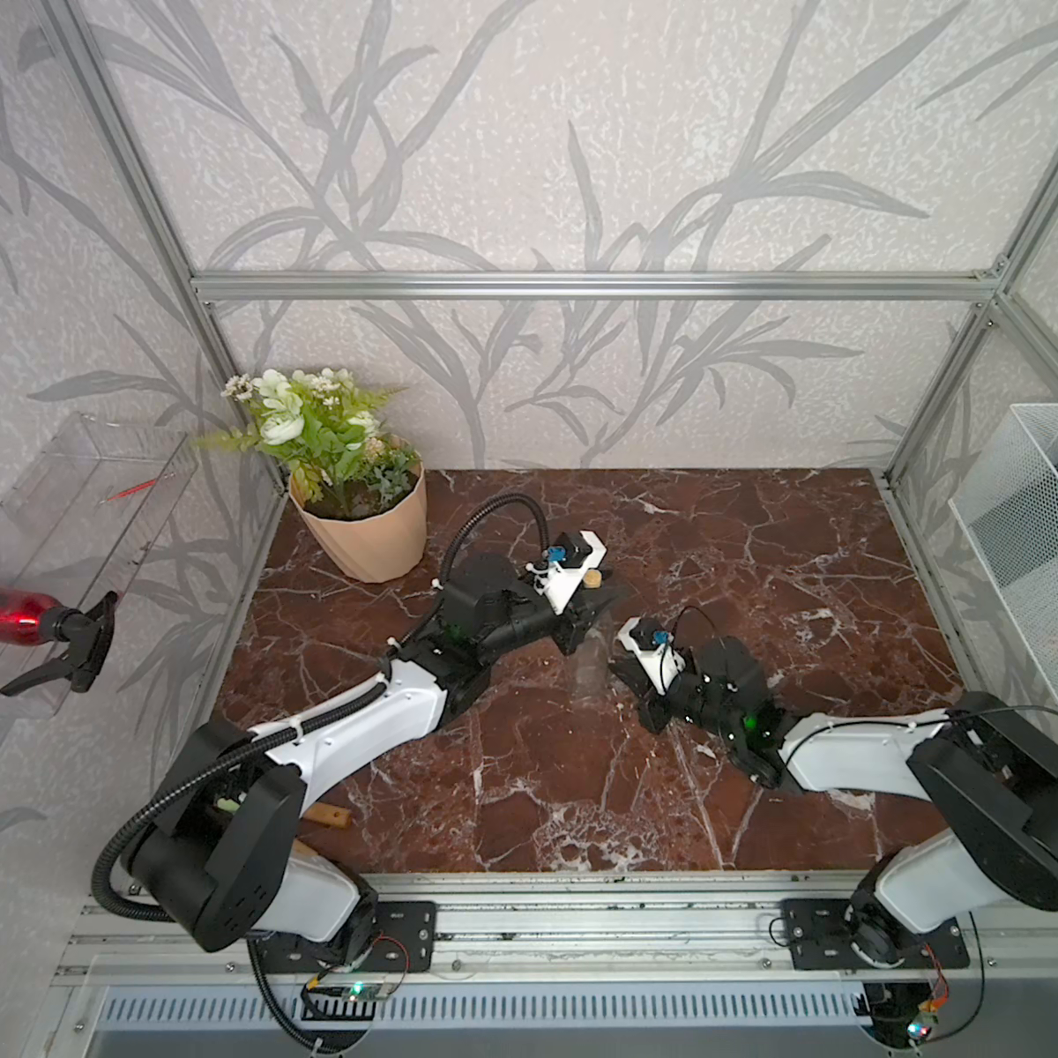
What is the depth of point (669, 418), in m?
1.189
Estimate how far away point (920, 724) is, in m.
0.532
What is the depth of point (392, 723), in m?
0.554
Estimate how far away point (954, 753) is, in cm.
47.7
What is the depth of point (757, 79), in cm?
78.4
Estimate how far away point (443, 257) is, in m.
0.948
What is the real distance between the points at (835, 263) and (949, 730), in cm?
72.2
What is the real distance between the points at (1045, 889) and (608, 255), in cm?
86.6
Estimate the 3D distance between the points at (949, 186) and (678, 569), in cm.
66.1
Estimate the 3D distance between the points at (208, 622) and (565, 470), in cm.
66.6
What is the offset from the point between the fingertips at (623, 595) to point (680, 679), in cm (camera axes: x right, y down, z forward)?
6.8, 10.1, 0.3
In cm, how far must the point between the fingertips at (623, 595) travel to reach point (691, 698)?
14.3
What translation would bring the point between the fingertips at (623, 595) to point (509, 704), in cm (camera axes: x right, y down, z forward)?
-15.0, 17.5, 16.3
